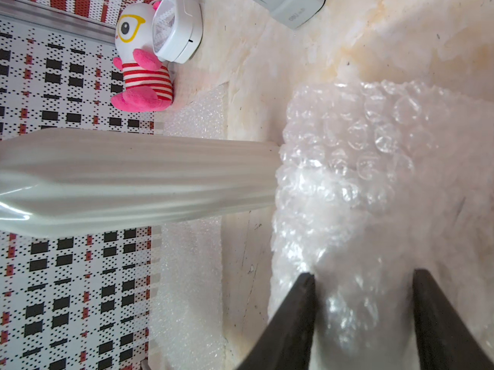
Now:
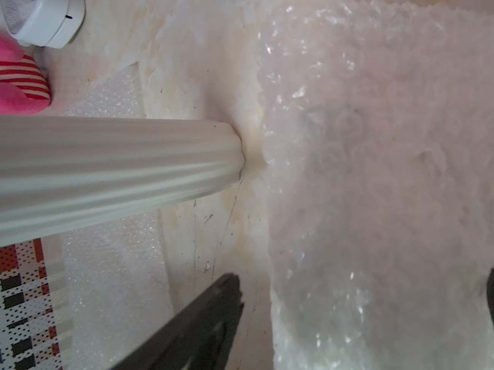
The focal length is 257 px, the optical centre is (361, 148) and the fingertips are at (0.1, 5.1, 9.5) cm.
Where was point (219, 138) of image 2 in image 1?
[272, 162]
